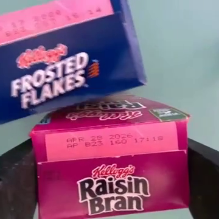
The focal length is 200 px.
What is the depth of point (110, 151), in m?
0.08
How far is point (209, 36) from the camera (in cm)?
20.9
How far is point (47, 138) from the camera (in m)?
0.08
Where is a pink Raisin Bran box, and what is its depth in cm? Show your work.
Pixel: (113, 161)
Edge pixels: (37, 164), (187, 147)
Span in the image = √((187 - 37)² + (164 - 147)²) = 151 px
Real span ≈ 6.2 cm
Depth = focal length · real span / span in the image = 200 · 6.2 / 151 = 8.2 cm
